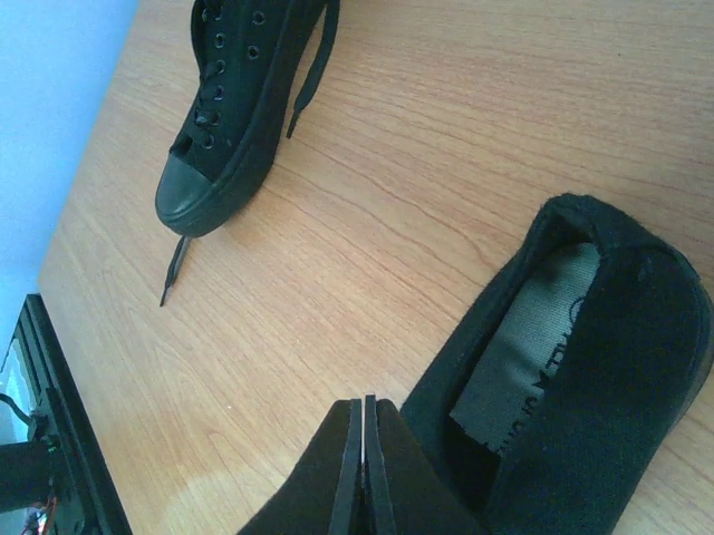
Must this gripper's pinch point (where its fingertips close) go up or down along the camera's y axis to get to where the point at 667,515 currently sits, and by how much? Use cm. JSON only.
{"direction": "down", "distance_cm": 4.7}

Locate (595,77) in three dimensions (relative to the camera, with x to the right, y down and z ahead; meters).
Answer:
(0.097, -0.077, 0.176)

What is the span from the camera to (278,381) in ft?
0.872

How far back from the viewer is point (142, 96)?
0.475 m

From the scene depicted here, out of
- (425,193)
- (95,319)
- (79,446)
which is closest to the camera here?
(425,193)

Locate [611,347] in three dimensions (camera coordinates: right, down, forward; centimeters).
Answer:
(6.4, 2.0, 11.0)

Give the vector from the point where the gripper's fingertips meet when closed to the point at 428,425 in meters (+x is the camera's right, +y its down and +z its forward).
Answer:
(0.021, 0.016, 0.042)

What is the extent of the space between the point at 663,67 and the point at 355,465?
18.2 centimetres

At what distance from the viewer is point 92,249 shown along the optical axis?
1.621 feet

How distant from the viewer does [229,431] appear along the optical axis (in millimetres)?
287

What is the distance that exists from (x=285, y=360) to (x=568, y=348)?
0.185 metres

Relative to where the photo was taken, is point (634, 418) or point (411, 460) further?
point (634, 418)

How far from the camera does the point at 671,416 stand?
4.61 inches

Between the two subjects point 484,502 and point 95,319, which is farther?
point 95,319

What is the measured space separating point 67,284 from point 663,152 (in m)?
0.595

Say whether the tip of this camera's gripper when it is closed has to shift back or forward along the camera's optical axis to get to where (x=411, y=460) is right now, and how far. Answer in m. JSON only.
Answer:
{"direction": "back", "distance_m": 0.031}

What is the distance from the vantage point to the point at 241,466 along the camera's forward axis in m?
0.275

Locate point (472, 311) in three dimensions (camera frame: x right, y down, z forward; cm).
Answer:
(3.6, 1.4, 13.7)

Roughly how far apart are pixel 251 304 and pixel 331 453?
23.7cm

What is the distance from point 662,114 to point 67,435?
0.541 metres

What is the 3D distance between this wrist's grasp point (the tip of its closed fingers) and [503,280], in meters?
0.058

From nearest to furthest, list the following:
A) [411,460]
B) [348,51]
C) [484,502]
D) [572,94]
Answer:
[411,460]
[484,502]
[572,94]
[348,51]

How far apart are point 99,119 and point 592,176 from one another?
58.6 cm

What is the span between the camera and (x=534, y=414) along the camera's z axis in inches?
4.81

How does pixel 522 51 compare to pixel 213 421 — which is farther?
pixel 213 421

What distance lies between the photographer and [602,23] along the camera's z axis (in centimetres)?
17.8

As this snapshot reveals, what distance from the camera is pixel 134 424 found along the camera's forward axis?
1.209 feet
